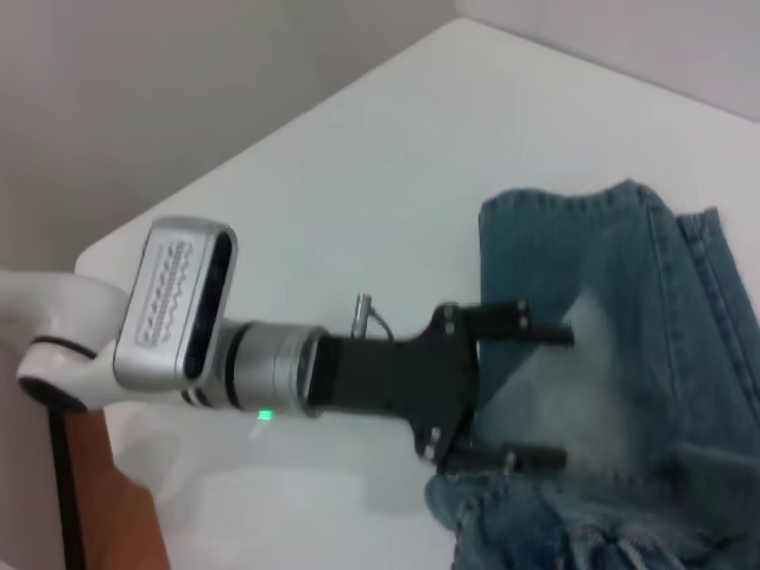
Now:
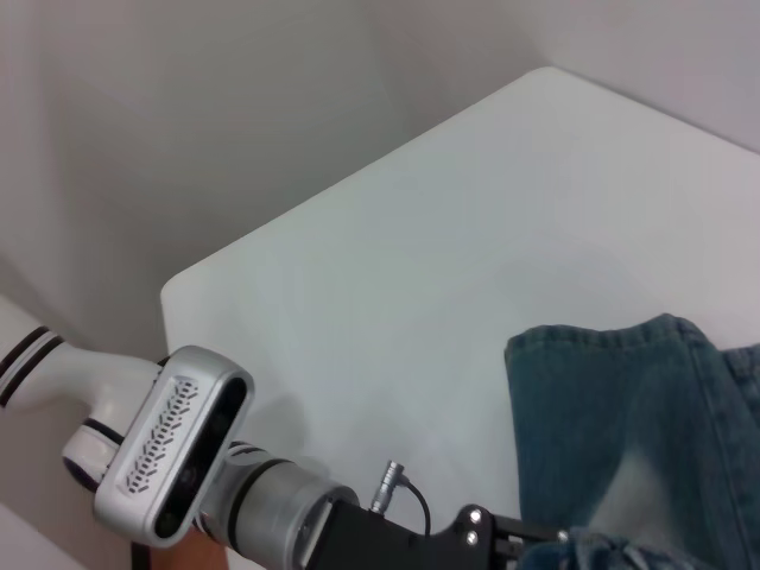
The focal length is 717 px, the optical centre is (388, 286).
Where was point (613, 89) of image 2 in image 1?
[521, 40]
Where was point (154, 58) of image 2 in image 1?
[51, 27]
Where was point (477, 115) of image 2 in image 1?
[391, 73]
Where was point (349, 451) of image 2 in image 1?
hidden
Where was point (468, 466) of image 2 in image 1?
hidden
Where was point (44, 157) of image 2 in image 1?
out of view
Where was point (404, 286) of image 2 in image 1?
[327, 241]
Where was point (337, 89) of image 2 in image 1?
[248, 55]
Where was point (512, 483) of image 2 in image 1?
hidden
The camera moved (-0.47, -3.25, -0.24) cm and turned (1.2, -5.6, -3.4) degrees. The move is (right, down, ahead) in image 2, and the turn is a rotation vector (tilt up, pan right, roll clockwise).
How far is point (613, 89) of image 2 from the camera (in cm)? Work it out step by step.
Same point in image 1: (521, 40)
Lens distortion: small
Corrected for the turn = (521, 40) rotated by (-1.2, 5.6, 3.4) degrees = (608, 61)
Disparity in y = 61 − 89 = -28 px
Pixels from centre = 61 − 286 = -225 px
Depth = (focal length × move down − pixels from centre × move ahead) ÷ disparity = (717 × (-3.25) − (-225) × (-0.24)) ÷ (-28) = (-2330.25 − 54) ÷ (-28) = -2384.25 ÷ (-28) = 85.2 cm
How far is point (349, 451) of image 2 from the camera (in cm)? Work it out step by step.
Same point in image 1: hidden, so can't triangulate
Depth ≈ 60.1 cm
